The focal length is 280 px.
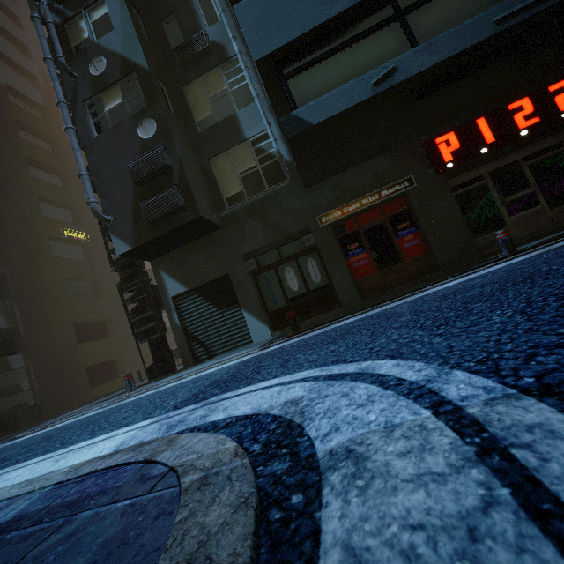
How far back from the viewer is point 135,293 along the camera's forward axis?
10.1 metres

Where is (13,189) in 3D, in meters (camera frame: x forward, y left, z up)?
(17.66, 16.80, 5.77)

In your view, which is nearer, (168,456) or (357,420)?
(357,420)

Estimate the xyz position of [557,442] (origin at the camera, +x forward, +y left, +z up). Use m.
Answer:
(0.69, -0.67, -0.39)

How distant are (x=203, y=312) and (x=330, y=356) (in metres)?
7.64

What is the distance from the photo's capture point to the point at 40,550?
1.12m

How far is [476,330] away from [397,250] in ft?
23.5

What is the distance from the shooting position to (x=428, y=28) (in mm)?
5887

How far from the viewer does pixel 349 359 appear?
2350mm

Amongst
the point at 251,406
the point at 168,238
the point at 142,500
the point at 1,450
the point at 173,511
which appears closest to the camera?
the point at 173,511

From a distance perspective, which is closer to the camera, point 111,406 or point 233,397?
point 233,397

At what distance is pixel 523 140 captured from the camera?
7.85 m

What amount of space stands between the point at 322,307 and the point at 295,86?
19.6 feet

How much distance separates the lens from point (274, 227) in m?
9.16

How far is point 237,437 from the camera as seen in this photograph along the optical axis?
5.27ft

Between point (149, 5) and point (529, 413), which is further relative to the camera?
point (149, 5)

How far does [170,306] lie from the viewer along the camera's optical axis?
984 cm

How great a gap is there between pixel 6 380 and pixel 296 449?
18.8 metres

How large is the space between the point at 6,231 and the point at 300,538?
22607 mm

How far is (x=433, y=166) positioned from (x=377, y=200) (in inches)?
70.4

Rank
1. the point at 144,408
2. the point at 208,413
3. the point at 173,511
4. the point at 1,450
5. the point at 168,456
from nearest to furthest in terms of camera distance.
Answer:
the point at 173,511
the point at 168,456
the point at 208,413
the point at 144,408
the point at 1,450

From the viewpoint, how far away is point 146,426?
2.77 m

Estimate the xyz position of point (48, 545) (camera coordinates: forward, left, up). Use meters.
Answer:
(1.13, 0.93, -1.06)
